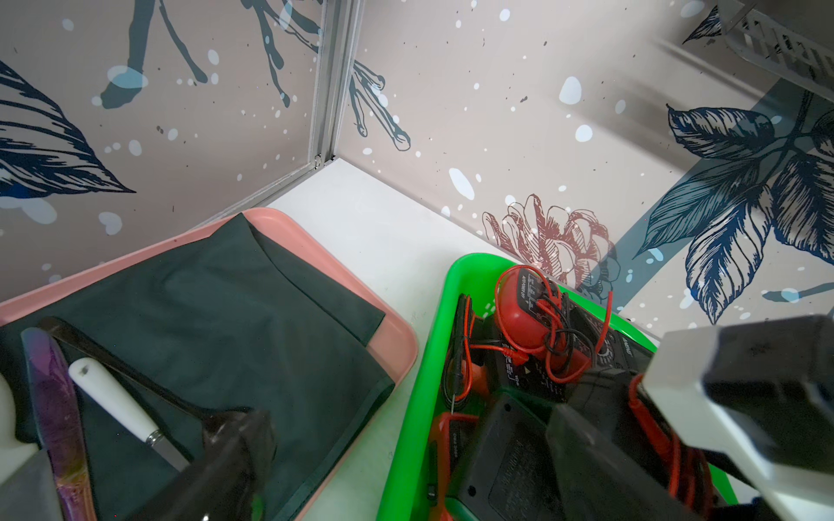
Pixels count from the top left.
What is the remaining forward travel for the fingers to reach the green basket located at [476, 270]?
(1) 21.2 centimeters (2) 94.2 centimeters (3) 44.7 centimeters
1
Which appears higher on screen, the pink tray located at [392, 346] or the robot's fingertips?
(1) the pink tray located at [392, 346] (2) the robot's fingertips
1
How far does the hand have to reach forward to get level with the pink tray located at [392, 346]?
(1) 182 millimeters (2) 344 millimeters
1
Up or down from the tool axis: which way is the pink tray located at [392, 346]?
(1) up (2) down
2
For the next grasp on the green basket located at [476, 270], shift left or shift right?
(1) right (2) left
1
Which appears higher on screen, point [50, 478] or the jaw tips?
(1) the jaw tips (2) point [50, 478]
1
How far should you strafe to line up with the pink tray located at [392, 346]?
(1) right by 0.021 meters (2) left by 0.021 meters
2
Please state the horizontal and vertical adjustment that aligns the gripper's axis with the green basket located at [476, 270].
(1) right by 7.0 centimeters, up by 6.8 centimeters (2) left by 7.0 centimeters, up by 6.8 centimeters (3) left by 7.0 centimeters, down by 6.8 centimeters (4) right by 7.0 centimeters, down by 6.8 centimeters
4
